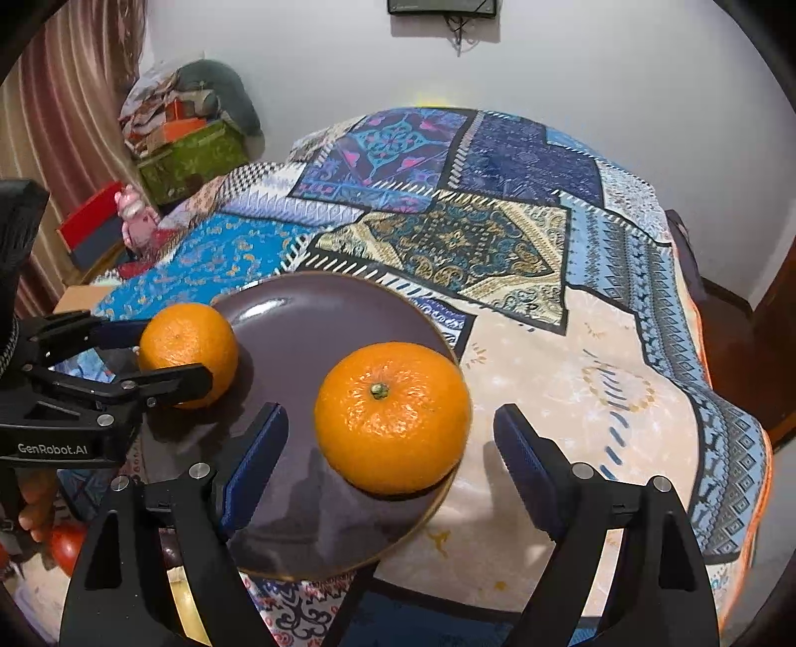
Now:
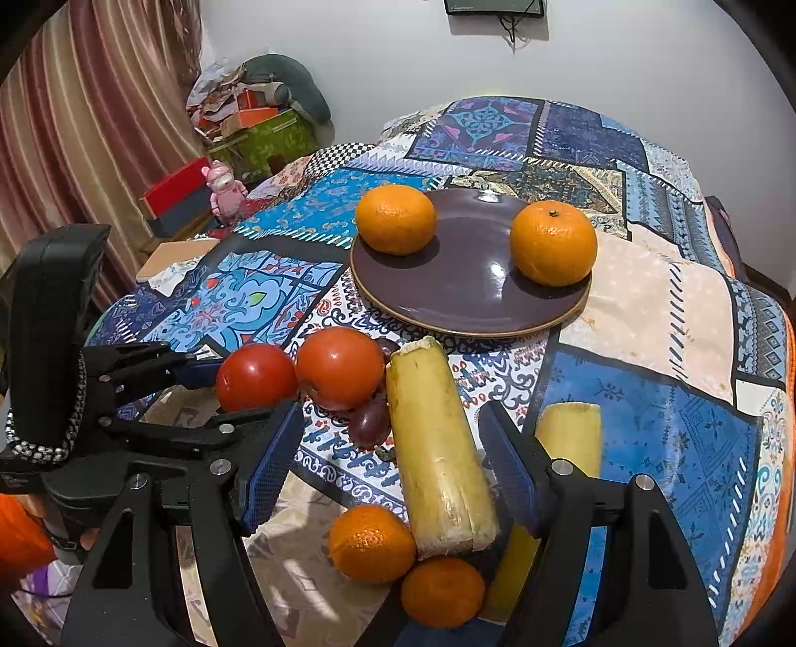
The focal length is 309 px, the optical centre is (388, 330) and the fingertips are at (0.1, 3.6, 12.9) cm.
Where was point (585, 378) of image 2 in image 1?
[404, 625]
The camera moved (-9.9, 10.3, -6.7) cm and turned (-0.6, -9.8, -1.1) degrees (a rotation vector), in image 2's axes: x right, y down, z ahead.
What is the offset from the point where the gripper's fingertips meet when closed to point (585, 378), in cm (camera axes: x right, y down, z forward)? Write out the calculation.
Match in image 1: (404, 625)
Lens distortion: too large to triangulate
Depth by eye: about 15.7 cm
Right of the camera: about 11.9 cm
Down from the camera: about 2.9 cm
Offset = (right, down, depth) - fingertips = (11.9, 2.9, 15.7) - (0.1, 3.6, 12.9) = (11.8, -0.7, 2.8) cm
Between the fingers? no
